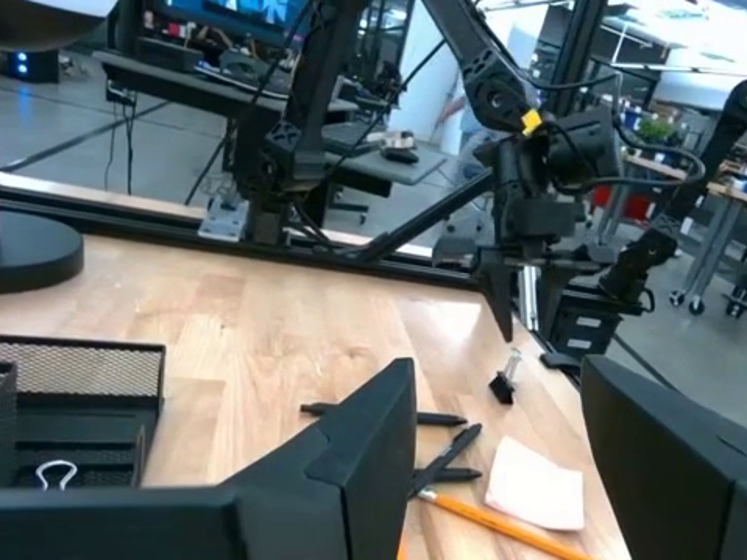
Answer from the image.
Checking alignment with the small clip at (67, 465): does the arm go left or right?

Left.

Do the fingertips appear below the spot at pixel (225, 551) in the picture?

No.

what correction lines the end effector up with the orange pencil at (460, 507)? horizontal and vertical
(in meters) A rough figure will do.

Left by 0.00 meters / down by 0.21 meters.

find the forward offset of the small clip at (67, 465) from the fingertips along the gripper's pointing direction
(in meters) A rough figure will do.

~0.11 meters.

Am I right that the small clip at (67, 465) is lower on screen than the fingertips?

Yes.

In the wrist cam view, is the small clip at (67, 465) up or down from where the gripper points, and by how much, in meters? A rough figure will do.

Down by 0.12 meters.

